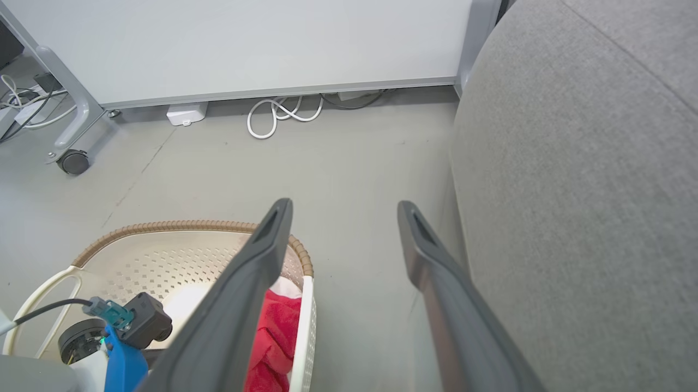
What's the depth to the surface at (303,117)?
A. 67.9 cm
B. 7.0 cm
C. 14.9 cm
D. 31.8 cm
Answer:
A.
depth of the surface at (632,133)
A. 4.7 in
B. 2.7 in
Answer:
A.
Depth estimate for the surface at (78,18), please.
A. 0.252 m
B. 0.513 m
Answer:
B.
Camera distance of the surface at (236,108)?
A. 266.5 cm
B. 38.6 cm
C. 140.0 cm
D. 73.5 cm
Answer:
D.
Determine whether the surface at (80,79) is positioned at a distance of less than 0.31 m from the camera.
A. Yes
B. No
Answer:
B.
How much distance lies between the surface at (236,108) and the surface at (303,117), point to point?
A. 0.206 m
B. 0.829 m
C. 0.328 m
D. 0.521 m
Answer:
A.
